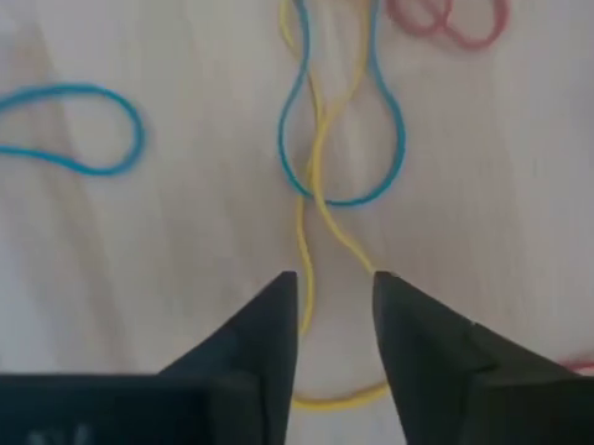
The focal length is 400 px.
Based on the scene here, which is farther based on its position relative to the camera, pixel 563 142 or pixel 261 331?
pixel 563 142

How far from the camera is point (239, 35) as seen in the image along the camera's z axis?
12.5 cm

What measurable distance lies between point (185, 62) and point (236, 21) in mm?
21

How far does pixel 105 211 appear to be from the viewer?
0.130 metres

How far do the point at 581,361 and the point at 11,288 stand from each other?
19.8 centimetres

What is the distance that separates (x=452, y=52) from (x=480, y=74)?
0.46 inches

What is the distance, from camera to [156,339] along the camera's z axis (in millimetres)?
136

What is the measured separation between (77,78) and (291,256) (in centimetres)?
8.9

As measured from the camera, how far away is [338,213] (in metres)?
0.133

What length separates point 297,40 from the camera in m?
0.126

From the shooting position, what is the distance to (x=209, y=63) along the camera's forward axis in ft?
0.412

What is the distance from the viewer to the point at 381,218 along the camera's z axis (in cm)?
13.4

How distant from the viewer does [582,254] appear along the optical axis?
13.8 cm

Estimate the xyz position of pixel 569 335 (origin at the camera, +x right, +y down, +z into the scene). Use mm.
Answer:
(96, 40, 142)

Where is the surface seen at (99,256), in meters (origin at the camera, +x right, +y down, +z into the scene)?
(-0.065, 0.011, 0.132)

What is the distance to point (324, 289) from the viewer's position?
136 mm

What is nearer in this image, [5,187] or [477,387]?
[477,387]

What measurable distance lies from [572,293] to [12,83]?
198 mm

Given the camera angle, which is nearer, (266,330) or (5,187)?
(266,330)

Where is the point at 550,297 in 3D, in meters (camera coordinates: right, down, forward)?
(0.087, 0.026, 0.140)

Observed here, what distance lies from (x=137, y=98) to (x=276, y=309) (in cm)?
8.7
